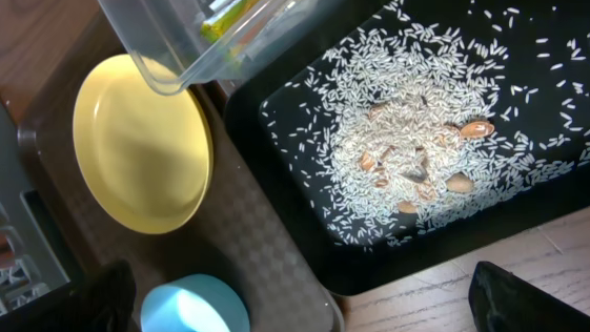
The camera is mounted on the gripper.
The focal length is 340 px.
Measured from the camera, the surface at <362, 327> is 313mm away.
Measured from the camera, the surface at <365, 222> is 288mm away.
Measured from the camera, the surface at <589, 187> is 215mm away.
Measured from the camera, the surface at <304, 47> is 272mm away.
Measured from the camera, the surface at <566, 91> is 216mm away.
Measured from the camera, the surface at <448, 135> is 247mm away.
